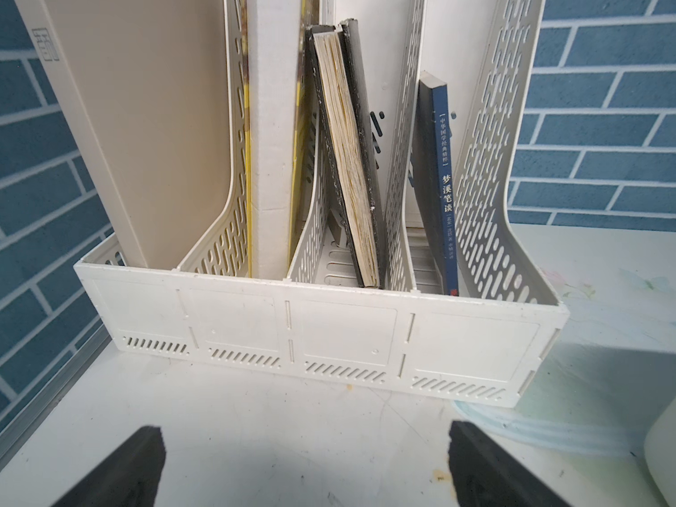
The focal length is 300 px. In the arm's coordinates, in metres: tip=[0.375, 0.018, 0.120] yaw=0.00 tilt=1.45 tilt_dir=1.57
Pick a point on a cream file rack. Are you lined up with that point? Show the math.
Cream file rack: pixel (464, 347)
Going straight down, the gripper lands: below the picture
Error right in the picture ≈ 0.104 m
Error up in the picture ≈ 0.082 m
Picture right, in the arm's axes = (cos(yaw), sin(yaw)) = (cos(0.00), sin(0.00)) = (1.000, 0.000)
Picture up, in the arm's axes = (-sin(yaw), cos(yaw)) = (0.000, 1.000)
Move = error right · picture right + error up · picture up = 0.104 · (1.000, 0.000) + 0.082 · (0.000, 1.000) = (0.104, 0.082) m
Target = tip + move = (0.375, 0.018) + (0.104, 0.082) = (0.479, 0.100) m
Length of the move = √(0.104² + 0.082²) = 0.132 m
Lined up (within 0.02 m)? 0.132 ≥ 0.02, so no
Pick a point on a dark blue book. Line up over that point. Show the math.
Dark blue book: pixel (432, 146)
Going straight down, the gripper lands: below the picture
Error right in the picture ≈ 0.095 m
Error up in the picture ≈ 0.175 m
Picture right, in the arm's axes = (cos(yaw), sin(yaw)) = (cos(0.00), sin(0.00)) = (1.000, 0.000)
Picture up, in the arm's axes = (-sin(yaw), cos(yaw)) = (0.000, 1.000)
Move = error right · picture right + error up · picture up = 0.095 · (1.000, 0.000) + 0.175 · (0.000, 1.000) = (0.095, 0.175) m
Target = tip + move = (0.375, 0.018) + (0.095, 0.175) = (0.470, 0.193) m
Length of the move = √(0.095² + 0.175²) = 0.199 m
Lined up to begin with (within 0.02 m)? 0.199 ≥ 0.02, so no
